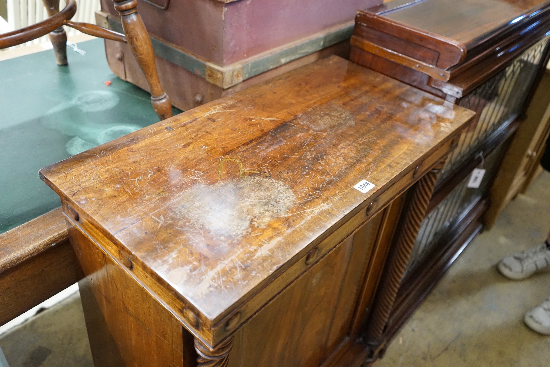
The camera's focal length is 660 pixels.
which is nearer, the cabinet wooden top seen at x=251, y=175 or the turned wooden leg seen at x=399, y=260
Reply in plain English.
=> The cabinet wooden top is nearer the lens.
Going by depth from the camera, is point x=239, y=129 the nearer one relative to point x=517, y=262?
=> Yes.
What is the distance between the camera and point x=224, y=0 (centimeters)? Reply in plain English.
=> The camera is 141 centimetres from point x=224, y=0.
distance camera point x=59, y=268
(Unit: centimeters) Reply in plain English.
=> 135 centimetres from the camera.
